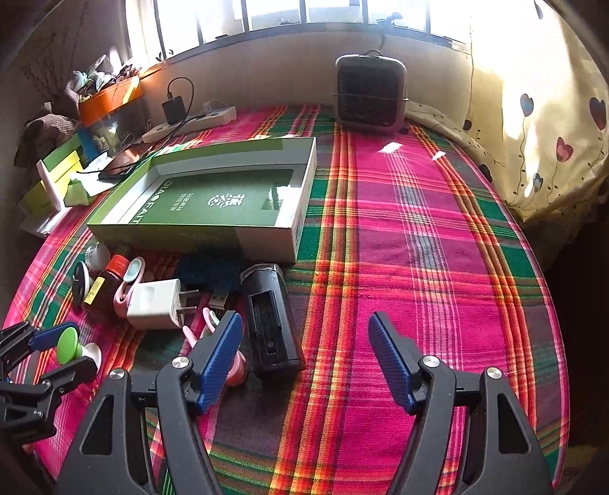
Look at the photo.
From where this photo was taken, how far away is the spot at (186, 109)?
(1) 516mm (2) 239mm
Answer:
1
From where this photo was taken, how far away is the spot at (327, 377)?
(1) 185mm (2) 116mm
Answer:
2
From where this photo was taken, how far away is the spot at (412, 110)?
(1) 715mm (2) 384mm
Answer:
2
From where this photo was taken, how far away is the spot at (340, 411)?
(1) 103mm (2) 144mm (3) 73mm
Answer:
1
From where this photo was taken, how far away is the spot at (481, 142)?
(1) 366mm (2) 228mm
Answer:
1
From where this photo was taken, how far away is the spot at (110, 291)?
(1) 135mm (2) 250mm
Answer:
1
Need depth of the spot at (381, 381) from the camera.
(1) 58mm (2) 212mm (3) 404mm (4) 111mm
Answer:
4
